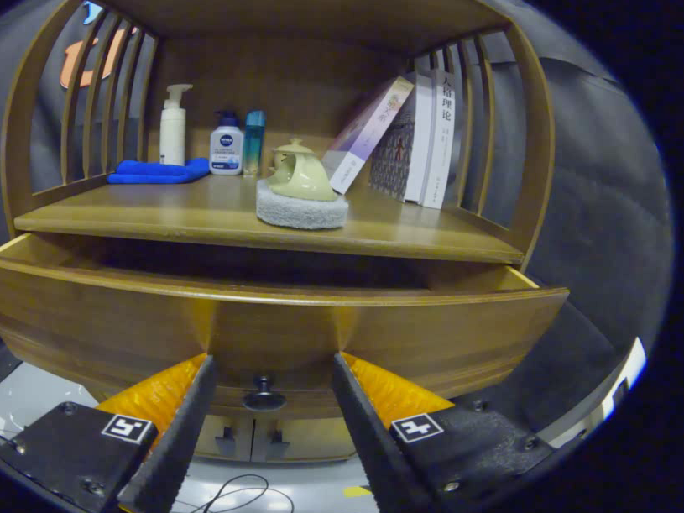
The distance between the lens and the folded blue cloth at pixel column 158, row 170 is 12.0 in.
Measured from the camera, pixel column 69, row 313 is 3.8 in away.
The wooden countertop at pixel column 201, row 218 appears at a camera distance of 7.4 in.
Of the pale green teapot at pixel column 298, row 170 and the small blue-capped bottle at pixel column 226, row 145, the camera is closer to the pale green teapot.
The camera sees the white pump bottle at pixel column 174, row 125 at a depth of 13.1 in.
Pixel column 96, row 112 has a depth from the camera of 7.7 in.
